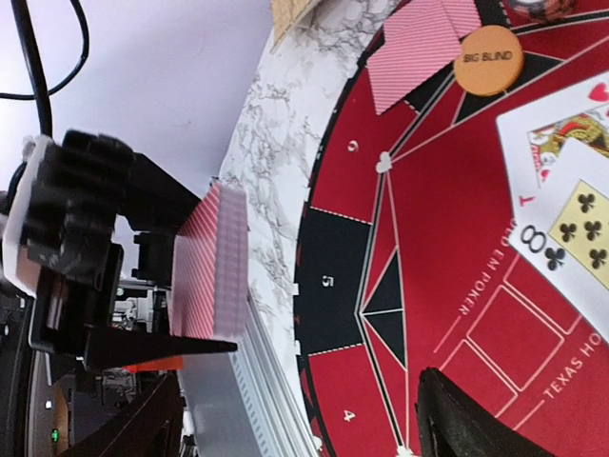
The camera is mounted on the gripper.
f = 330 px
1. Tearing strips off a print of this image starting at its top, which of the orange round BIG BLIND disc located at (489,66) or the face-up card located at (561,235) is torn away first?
The orange round BIG BLIND disc.
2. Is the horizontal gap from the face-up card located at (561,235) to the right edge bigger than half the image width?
No.
